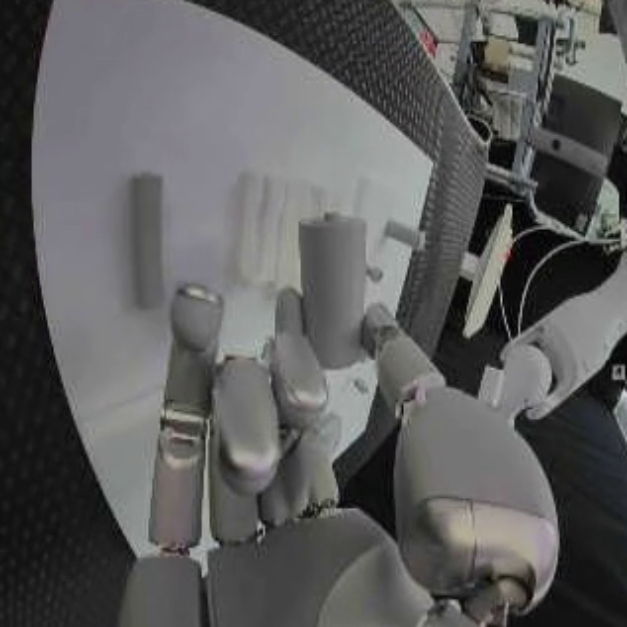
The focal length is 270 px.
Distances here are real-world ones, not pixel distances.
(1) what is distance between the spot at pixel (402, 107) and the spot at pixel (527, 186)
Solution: That's roughly 1035 millimetres.
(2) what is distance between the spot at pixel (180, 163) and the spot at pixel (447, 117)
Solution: That's roughly 372 millimetres.
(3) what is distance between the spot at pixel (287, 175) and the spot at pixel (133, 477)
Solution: That's roughly 198 millimetres.
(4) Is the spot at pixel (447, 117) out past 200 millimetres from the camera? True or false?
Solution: true
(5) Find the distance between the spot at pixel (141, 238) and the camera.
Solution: Roughly 110 millimetres.
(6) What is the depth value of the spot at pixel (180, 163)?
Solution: Roughly 123 millimetres.
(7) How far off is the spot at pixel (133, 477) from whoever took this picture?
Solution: Roughly 146 millimetres from the viewpoint.
